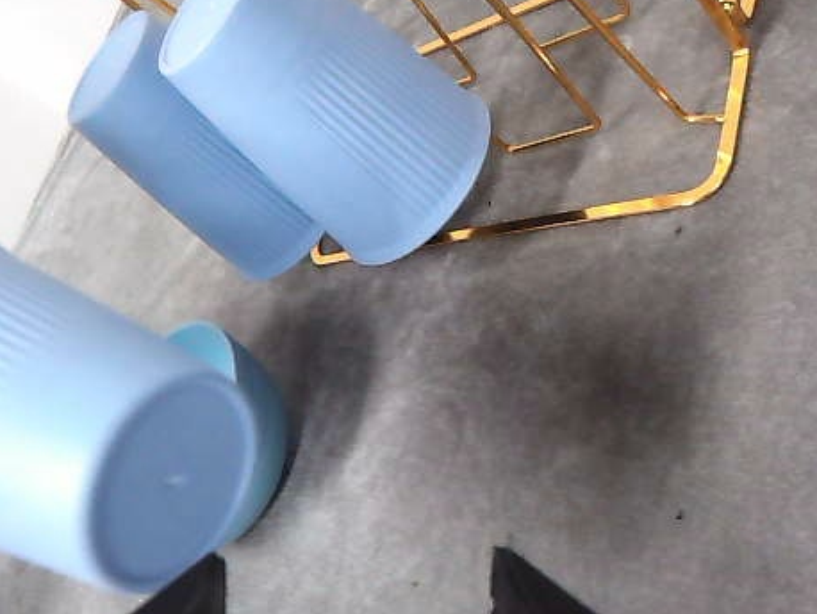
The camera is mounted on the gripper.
In the camera picture, the vertical way to aim at the cup at (127, 109) is up.
Taken left-right from the claw, the cup at (127, 109) is located 0.09 m to the left.
